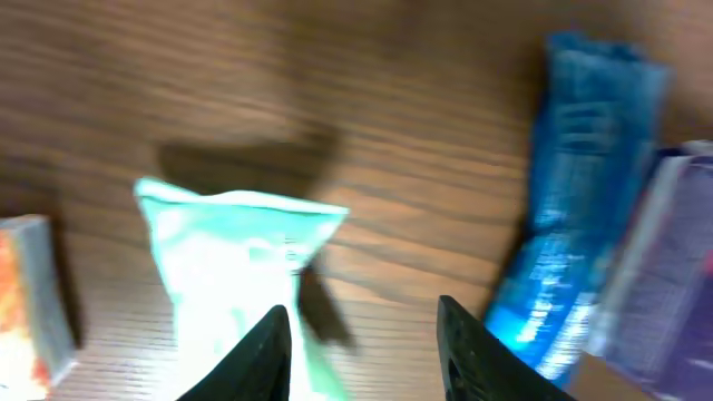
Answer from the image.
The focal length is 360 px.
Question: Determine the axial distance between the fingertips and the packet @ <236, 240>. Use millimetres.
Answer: 69

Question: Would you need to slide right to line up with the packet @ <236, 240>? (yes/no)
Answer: no

